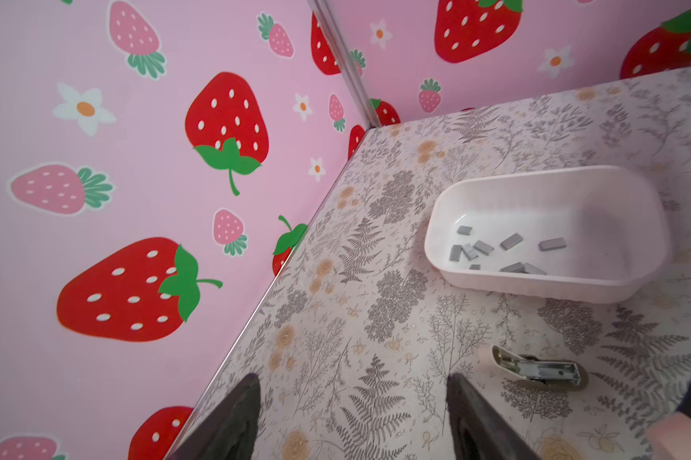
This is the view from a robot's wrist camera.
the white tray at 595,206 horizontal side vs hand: right
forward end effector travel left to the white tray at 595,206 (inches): 10.6
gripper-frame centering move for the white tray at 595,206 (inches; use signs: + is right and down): [12.9, 1.5]
